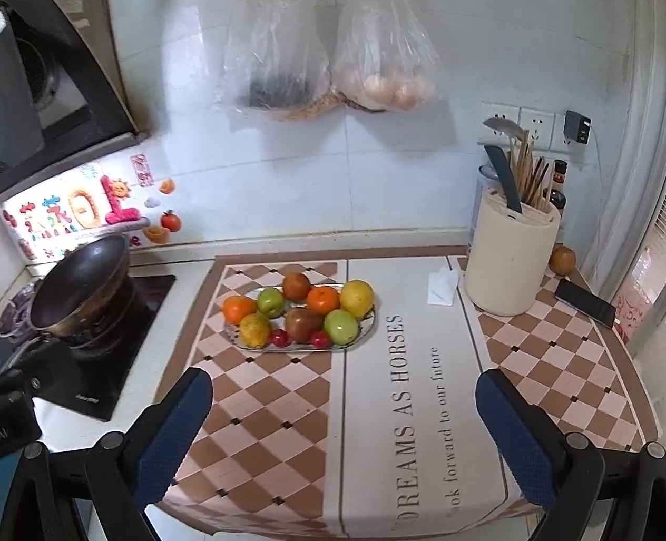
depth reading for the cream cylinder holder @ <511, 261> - 19.0 inches.
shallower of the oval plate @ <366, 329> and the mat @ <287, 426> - The mat.
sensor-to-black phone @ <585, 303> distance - 21.0 inches.
